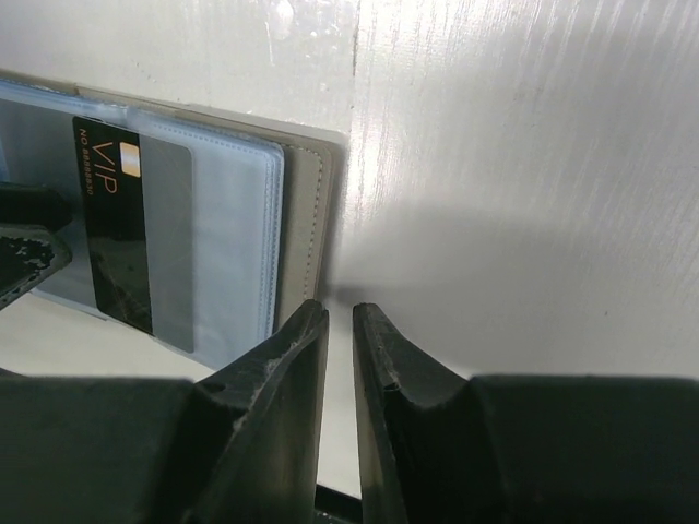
In terms of depth, which comes first from the camera: pixel 328,449 or pixel 310,83?
Answer: pixel 310,83
Please report the distance between the lens and pixel 235,61. Use centimetres. Roughly is fine. Digits only.
Answer: 13
Can you tell how far pixel 671,34 is from the camera? Use centimetres. Roughly is fine. Digits only.
Answer: 10
Is pixel 545,80 at a shallower depth than pixel 225,193?
Answer: Yes
From this vantage point, how far off is pixel 122,156? Use centimetres. Roughly is fine. Digits only.
Answer: 15
Pixel 235,61 to pixel 122,156, how far? Use centimetres. Roughly is fine. Digits only.
Answer: 5
